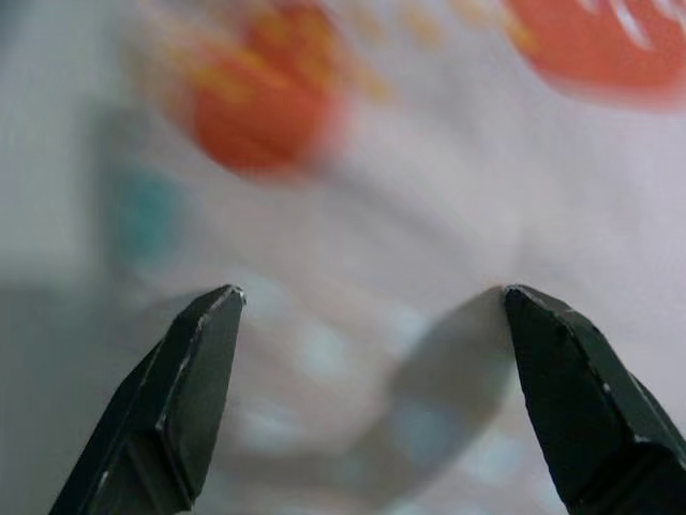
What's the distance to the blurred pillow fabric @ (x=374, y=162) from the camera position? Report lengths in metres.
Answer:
Roughly 0.112 m.
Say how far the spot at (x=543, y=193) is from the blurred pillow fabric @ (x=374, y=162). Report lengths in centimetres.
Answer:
That's roughly 4.4 cm.
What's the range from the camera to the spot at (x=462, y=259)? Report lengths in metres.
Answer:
Depth: 0.112 m.
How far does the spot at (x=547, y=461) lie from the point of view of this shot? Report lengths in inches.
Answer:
Roughly 3.4 in from the viewpoint.
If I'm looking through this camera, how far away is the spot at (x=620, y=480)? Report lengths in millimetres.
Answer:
Depth: 71 mm.
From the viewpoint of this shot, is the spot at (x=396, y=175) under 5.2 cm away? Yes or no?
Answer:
No
